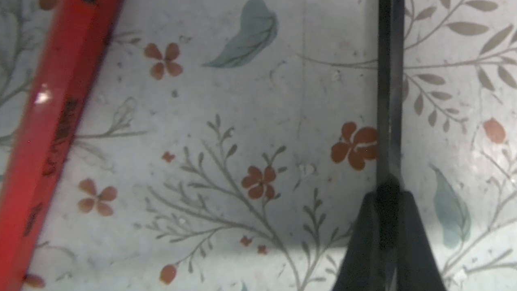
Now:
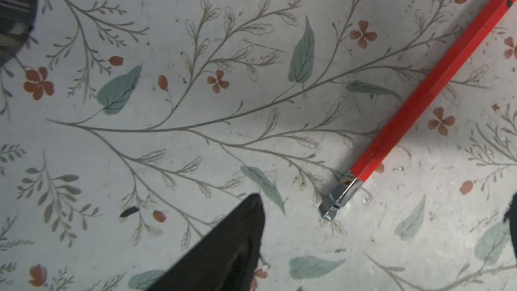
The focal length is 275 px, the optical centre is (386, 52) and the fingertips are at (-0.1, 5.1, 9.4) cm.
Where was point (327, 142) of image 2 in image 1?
out of view
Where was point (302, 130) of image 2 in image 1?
out of view
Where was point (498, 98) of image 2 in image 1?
[168, 143]
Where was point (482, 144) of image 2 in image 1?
[168, 213]
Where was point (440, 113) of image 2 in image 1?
[91, 187]
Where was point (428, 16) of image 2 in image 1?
[8, 44]
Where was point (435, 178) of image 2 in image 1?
[120, 275]
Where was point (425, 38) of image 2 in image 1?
[19, 81]
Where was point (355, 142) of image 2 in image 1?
out of view
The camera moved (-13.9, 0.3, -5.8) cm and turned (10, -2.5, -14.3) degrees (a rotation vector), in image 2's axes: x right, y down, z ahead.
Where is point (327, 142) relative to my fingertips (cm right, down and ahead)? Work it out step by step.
Same point in image 1: out of view, so can't triangulate
Estimated depth ≈ 15.4 cm
Right of the camera ≈ -3.3 cm
Down from the camera ≈ 4.8 cm
From the fingertips = (right, down, depth) - fingertips = (-3.3, 4.8, 15.4) - (-0.1, 5.1, 9.4) = (-3.2, -0.3, 6.0) cm
Between the fingers? no
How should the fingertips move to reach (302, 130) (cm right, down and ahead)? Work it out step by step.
Same point in image 1: out of view, so can't triangulate
Estimated depth ≈ 15.5 cm
Right of the camera ≈ -4.8 cm
Down from the camera ≈ 4.1 cm
From the fingertips = (right, down, depth) - fingertips = (-4.8, 4.1, 15.5) - (-0.1, 5.1, 9.4) = (-4.7, -1.0, 6.1) cm
Between the fingers? no
